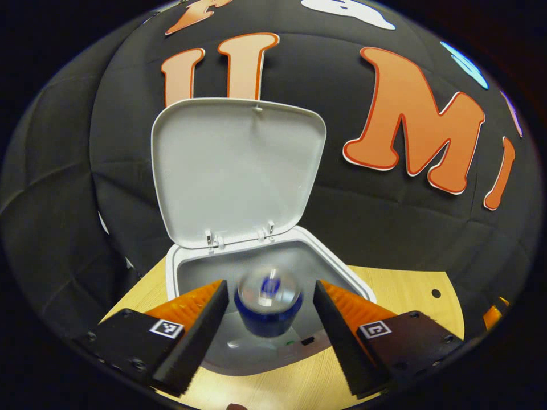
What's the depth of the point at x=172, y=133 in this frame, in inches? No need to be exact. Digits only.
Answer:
6
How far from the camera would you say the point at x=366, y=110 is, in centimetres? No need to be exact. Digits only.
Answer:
27
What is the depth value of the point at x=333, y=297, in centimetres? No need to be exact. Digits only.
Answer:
11
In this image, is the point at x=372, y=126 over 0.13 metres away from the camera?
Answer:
Yep
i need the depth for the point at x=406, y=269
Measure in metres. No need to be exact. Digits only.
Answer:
0.51
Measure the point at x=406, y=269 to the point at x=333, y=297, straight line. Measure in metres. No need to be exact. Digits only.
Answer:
0.63
